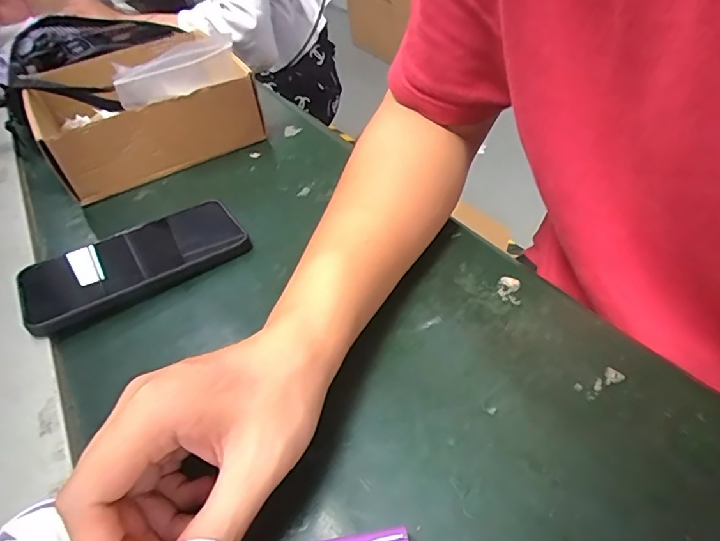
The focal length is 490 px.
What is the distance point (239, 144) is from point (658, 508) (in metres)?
0.454

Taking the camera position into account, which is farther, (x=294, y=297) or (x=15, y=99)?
(x=15, y=99)

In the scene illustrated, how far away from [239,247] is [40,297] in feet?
0.459

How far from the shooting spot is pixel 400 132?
0.363 m

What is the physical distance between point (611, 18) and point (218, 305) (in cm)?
29.2

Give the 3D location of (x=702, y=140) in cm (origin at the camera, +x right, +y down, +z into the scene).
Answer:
(16.1, -6.1, 23.1)

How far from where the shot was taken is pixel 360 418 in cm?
26.8

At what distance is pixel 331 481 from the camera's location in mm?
245

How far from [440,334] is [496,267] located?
0.075 metres

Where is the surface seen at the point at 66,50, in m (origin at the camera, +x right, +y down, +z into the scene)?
(-0.354, -0.265, 0.583)

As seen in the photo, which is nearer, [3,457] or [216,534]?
[216,534]

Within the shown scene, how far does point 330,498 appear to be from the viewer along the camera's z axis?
23.9 centimetres

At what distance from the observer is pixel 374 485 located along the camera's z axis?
241 mm

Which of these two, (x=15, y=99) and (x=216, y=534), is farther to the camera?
(x=15, y=99)

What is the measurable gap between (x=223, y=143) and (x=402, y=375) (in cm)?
32.6

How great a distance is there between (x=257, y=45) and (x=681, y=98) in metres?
0.653

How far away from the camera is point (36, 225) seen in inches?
16.92

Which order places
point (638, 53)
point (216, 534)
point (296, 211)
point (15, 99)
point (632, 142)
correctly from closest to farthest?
point (216, 534) → point (638, 53) → point (632, 142) → point (296, 211) → point (15, 99)

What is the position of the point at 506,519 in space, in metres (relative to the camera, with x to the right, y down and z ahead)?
(0.067, 0.114, 0.224)

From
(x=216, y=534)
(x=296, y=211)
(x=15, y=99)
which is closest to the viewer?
(x=216, y=534)

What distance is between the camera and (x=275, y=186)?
0.456m

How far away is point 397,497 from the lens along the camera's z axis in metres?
0.237

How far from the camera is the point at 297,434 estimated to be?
22.3cm
